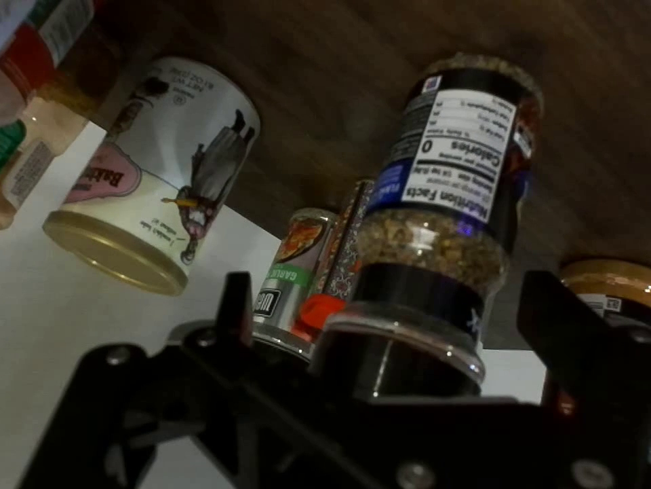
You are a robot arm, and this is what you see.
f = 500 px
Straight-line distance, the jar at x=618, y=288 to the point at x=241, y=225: thirty-four centimetres.
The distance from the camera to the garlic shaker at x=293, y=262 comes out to thirty-one centimetres.
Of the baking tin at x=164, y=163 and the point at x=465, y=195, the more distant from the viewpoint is the baking tin at x=164, y=163.
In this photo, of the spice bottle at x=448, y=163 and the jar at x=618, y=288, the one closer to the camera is the spice bottle.
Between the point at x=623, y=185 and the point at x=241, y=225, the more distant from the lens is the point at x=241, y=225.
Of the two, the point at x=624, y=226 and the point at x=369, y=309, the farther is the point at x=624, y=226.
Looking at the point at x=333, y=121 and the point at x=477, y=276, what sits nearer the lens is the point at x=477, y=276.
